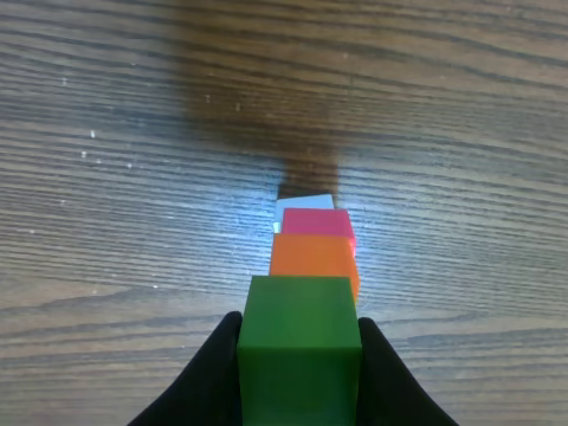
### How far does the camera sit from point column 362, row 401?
~81 millimetres

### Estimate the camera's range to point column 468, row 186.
~176 millimetres

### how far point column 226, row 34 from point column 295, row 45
~27 millimetres

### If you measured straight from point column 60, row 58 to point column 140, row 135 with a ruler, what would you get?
~42 millimetres

